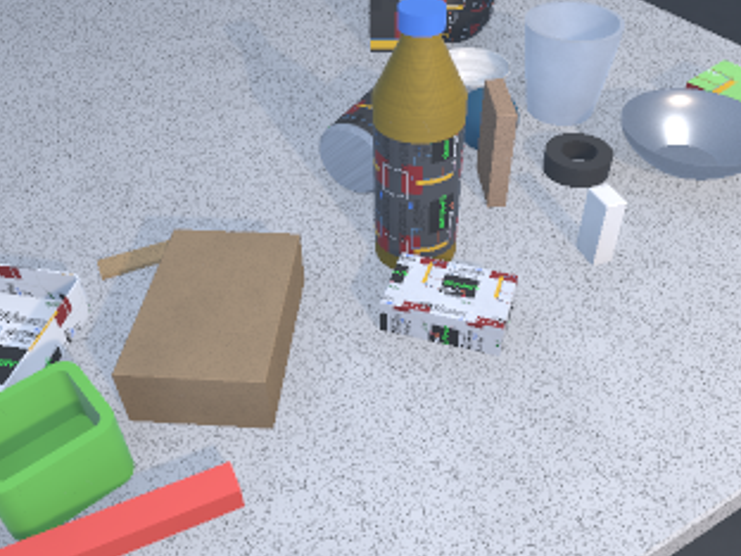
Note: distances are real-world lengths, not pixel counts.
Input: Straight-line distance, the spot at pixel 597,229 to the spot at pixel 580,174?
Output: 99 mm
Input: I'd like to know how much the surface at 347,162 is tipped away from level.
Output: 90 degrees
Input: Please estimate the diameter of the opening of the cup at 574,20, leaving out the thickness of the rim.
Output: 80 mm
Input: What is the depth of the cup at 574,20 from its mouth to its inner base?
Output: 85 mm
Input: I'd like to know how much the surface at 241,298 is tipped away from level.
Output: 0 degrees
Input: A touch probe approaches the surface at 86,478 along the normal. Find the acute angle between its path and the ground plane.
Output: 0 degrees
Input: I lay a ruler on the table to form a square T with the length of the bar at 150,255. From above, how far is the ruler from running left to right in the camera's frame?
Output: 67 degrees
